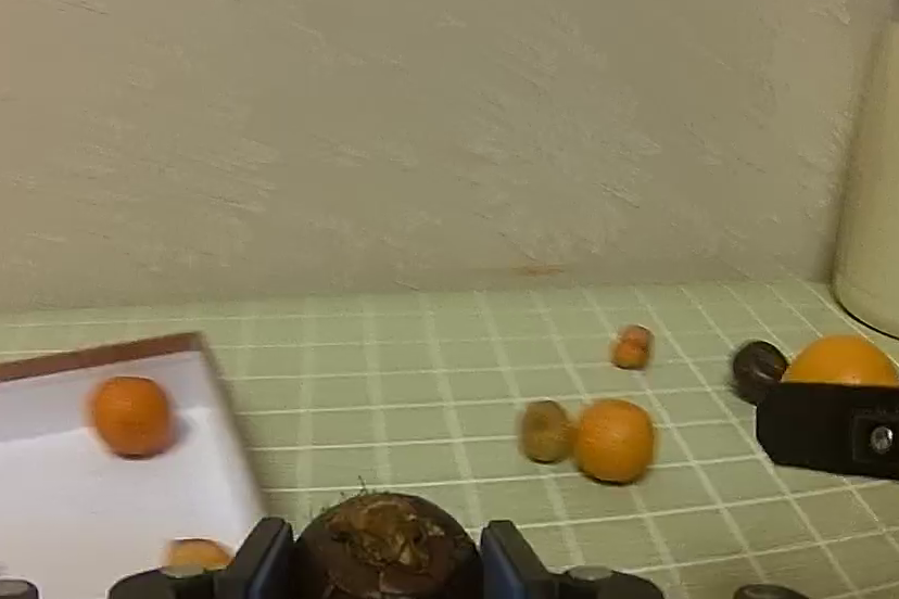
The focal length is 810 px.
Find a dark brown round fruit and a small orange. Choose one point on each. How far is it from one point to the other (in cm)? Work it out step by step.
Dark brown round fruit: at (388, 577), depth ≈ 13.5 cm
Small orange: at (617, 441), depth ≈ 35.3 cm
Difference in the image plane ≈ 10.1 cm
Depth difference = 35.3 - 13.5 = 21.8 cm
Straight-line distance = sqrt(difference in the image plane^2 + depth difference^2) = sqrt(10.1^2 + 21.8^2) = 24.0 cm
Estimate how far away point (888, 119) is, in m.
0.456
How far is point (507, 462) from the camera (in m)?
0.383
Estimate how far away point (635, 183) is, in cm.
55.9
